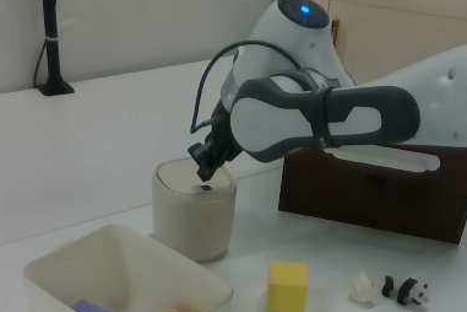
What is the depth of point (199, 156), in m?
1.097
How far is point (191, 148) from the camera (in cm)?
110.0
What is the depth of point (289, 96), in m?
0.855
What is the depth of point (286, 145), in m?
0.872
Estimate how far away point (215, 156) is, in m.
1.141
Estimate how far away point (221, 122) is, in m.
1.065
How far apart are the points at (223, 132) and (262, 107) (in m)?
0.212
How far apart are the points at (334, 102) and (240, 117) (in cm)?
12.8
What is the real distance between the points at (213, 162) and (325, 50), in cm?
29.4
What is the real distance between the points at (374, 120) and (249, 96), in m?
0.168
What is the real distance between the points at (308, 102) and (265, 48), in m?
0.150
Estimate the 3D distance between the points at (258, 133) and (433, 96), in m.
0.215
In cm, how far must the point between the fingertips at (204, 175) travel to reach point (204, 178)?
1.1
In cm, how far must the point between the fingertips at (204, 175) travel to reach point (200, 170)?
2.3
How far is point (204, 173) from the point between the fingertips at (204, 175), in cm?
2.4
